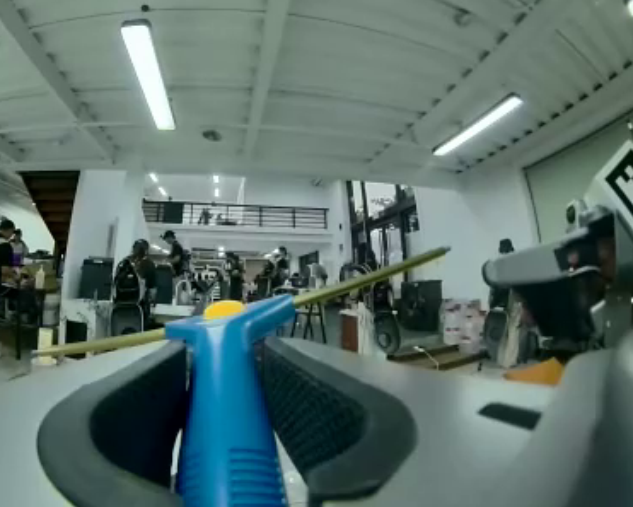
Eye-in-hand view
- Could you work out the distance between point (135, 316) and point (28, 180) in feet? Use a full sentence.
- A straight line from point (135, 316) to point (28, 180) would be 10.3 ft long.
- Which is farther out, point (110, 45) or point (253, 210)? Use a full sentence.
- In terms of distance to the camera, between point (110, 45) and point (253, 210) the larger belongs to point (253, 210).
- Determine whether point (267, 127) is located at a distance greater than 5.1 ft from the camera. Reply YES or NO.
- YES.
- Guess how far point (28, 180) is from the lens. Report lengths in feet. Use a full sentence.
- The camera depth at point (28, 180) is 7.0 ft.
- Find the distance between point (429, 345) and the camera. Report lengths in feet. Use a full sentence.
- Point (429, 345) has a depth from the camera of 12.0 ft.
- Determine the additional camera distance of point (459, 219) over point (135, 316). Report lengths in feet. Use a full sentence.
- With point (135, 316) set to zero depth, point (459, 219) sits at 8.9 ft.
